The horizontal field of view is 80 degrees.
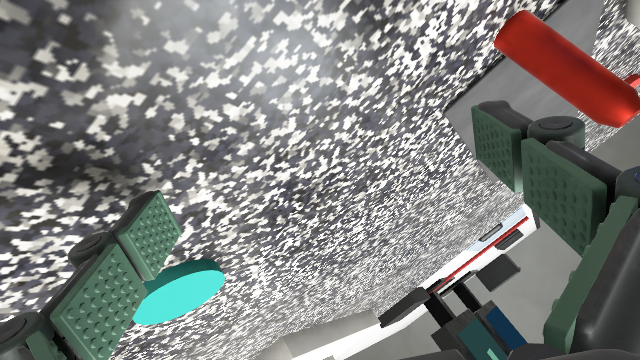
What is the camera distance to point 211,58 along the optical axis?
0.154 m

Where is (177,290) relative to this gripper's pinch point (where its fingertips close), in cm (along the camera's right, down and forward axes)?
(-9.9, 8.1, 10.0)

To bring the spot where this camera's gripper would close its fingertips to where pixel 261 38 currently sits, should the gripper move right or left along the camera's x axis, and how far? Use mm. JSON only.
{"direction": "left", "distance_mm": 23}

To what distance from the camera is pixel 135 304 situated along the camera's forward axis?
137 millimetres

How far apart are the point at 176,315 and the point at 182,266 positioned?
0.064 metres

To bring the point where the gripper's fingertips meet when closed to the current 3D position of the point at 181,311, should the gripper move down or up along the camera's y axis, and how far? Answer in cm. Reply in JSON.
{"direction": "down", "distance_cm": 10.6}

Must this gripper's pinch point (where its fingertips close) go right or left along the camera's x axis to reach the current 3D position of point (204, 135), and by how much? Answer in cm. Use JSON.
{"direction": "left", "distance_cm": 5.4}

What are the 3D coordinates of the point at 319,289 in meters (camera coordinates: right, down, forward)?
(-0.001, 0.150, 0.526)

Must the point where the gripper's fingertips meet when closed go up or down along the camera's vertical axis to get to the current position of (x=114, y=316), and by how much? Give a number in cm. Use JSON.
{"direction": "down", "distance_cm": 4.8}

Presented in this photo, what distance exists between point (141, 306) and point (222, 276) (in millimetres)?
59

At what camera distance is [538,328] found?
3.833 metres

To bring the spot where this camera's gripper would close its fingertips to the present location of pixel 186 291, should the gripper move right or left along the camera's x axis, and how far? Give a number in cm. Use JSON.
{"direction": "left", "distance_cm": 9.6}

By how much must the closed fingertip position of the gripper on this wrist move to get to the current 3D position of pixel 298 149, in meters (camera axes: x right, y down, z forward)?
(-0.012, -0.016, 0.067)

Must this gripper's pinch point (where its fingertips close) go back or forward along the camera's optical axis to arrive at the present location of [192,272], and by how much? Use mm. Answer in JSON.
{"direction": "forward", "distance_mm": 93}

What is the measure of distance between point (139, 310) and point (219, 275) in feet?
0.188

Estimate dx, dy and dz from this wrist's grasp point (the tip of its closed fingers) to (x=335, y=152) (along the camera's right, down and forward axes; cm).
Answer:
(1.2, -1.6, 9.5)

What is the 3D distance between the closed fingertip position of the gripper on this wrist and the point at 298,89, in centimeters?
5.1

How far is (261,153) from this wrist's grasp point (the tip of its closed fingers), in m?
0.060

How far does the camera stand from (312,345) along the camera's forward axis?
0.661 meters

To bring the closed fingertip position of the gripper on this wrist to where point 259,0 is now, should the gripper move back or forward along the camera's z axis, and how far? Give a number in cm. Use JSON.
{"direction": "back", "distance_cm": 2.4}
